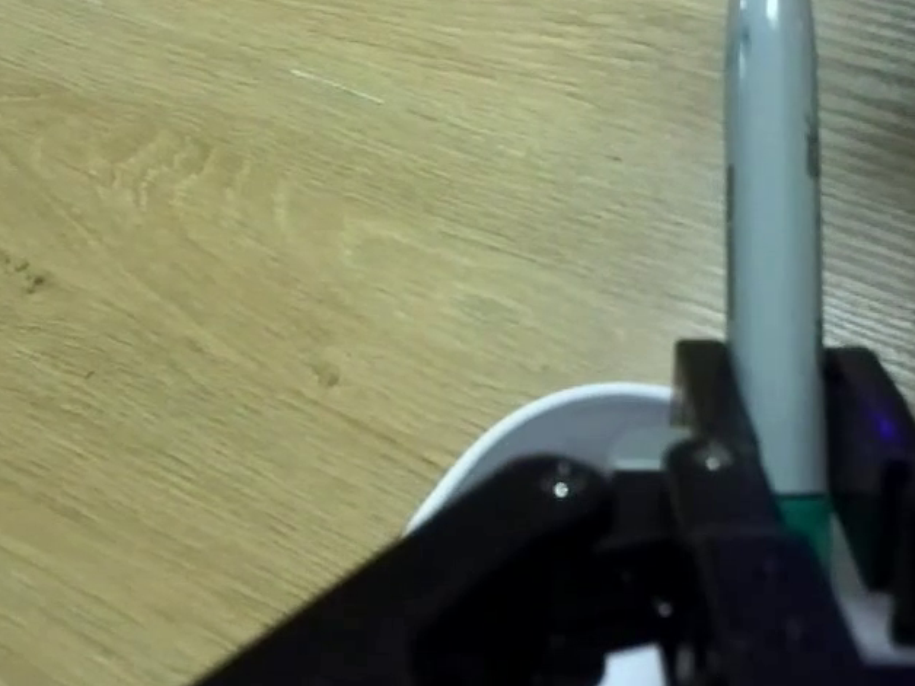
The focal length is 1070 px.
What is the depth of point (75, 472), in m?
0.346
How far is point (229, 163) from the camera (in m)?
0.383
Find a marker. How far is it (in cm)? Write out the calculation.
Pixel: (770, 76)
Endpoints: (726, 254), (820, 251)
Size in the image = sqrt((820 - 726)**2 + (254 - 251)**2) = 94 px
True size ~ 1.4 cm
Distance from the camera = focal length * true size / size in the image = 1070 * 1.4 / 94 = 15.9 cm
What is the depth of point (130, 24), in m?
0.422
